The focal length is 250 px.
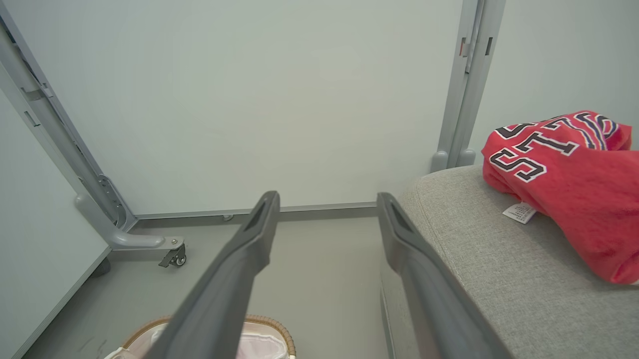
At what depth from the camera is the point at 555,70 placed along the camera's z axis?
1.715 feet

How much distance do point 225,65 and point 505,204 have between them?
1.897 ft

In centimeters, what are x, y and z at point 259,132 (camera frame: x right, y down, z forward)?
(-15.3, -12.0, 62.9)

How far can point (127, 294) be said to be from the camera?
0.638 m

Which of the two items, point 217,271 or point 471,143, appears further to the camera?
point 471,143

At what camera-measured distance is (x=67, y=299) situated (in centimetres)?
55.0

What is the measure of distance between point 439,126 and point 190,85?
610mm

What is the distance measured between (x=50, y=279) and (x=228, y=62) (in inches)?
25.14

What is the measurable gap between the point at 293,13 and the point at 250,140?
0.308 meters

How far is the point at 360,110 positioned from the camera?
59.4cm

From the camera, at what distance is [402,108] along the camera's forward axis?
58.9cm

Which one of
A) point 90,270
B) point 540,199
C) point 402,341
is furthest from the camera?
point 90,270

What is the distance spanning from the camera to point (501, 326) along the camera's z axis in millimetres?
195

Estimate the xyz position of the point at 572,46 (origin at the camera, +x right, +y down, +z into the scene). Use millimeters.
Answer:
(547, -288, 494)

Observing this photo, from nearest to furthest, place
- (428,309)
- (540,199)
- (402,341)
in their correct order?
(428,309), (540,199), (402,341)

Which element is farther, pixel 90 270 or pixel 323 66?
pixel 90 270

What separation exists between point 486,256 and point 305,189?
1.723 feet

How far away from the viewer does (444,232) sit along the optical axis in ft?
0.956

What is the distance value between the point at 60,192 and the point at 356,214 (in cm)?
78.8

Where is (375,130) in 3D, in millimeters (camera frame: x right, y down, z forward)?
(143, -123, 619)

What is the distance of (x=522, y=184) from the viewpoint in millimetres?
238

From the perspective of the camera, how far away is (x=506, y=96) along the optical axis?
1.841 ft

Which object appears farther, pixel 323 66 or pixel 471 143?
pixel 471 143
